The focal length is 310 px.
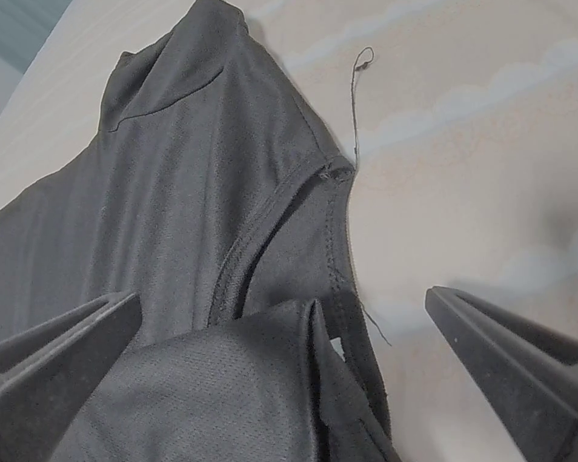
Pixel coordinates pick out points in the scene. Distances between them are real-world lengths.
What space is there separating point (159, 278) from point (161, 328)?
2.8 cm

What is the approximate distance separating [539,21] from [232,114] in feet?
0.580

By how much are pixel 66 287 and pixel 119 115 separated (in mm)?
152

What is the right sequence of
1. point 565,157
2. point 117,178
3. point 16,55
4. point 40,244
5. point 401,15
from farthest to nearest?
point 16,55, point 40,244, point 117,178, point 401,15, point 565,157

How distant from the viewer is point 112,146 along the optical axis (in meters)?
0.234

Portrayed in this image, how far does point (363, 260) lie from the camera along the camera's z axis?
0.427 feet

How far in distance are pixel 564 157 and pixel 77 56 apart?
2.151 ft

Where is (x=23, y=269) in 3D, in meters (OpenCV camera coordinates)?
(-0.268, 0.057, 0.268)

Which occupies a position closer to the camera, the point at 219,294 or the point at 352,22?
the point at 219,294

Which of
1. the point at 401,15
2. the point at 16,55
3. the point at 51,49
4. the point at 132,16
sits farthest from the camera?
the point at 16,55

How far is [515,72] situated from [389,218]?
9.1 centimetres

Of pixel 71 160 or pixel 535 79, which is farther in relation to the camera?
pixel 71 160

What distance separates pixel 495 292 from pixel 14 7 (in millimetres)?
2436

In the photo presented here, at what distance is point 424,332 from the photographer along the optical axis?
113mm

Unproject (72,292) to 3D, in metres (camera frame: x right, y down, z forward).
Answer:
(-0.158, 0.054, 0.210)

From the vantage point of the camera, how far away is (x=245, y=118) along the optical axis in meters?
0.168

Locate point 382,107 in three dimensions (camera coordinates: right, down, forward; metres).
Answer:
(0.047, -0.058, 0.142)

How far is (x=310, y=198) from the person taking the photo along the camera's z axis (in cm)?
14.5

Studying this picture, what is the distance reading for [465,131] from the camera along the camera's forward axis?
0.121m

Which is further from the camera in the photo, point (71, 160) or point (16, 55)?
point (16, 55)

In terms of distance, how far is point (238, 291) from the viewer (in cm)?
14.2

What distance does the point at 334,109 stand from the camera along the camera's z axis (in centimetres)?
15.4

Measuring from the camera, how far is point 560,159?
0.099m
